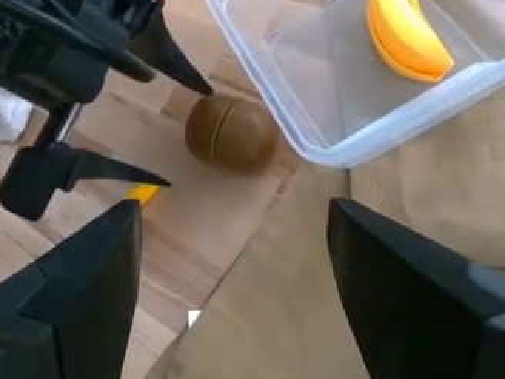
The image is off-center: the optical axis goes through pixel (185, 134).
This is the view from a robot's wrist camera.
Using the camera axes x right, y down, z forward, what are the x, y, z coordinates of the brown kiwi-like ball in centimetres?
(2.6, -0.3, 34.2)

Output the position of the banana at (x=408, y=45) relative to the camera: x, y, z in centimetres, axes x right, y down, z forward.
(14.0, -5.8, 32.5)

